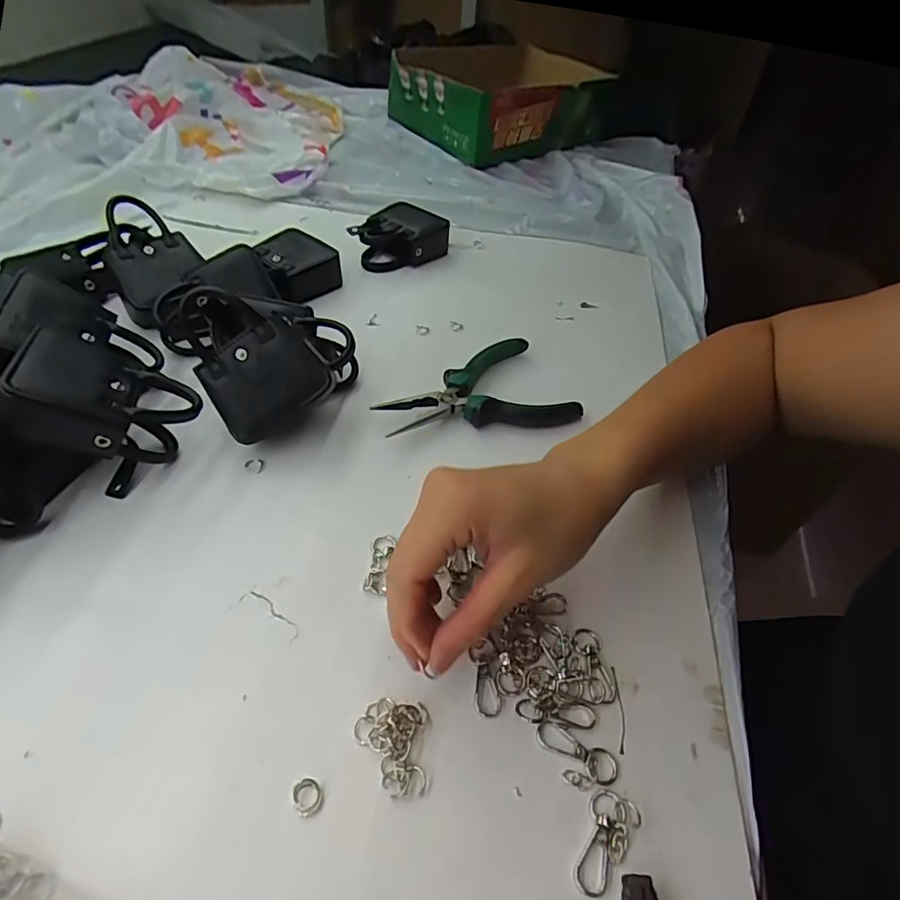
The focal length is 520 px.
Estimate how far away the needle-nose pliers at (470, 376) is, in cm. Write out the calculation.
Edges: (392, 410), (575, 401)
Physical size across the line of sight ≈ 14.6 cm
Apparent size = √((575 − 392)² + (410 − 401)²) = 183 px
Distance = focal length × physical size / apparent size = 520 × 14.6 / 183 = 41.5 cm
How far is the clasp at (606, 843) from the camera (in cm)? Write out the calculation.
Edges: (622, 796), (578, 890)
Physical size across the line of sight ≈ 4.6 cm
Apparent size = √((622 − 578)² + (890 − 796)²) = 104 px
Distance = focal length × physical size / apparent size = 520 × 4.6 / 104 = 23.0 cm
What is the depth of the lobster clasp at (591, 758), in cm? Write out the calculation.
Edges: (537, 725), (617, 778)
Physical size across the line of sight ≈ 4.6 cm
Apparent size = √((617 − 537)² + (778 − 725)²) = 96 px
Distance = focal length × physical size / apparent size = 520 × 4.6 / 96 = 24.9 cm
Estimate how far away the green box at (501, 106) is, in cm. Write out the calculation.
Edges: (387, 108), (611, 102)
Physical size across the line of sight ≈ 35.3 cm
Apparent size = √((611 − 387)² + (108 − 102)²) = 224 px
Distance = focal length × physical size / apparent size = 520 × 35.3 / 224 = 81.9 cm
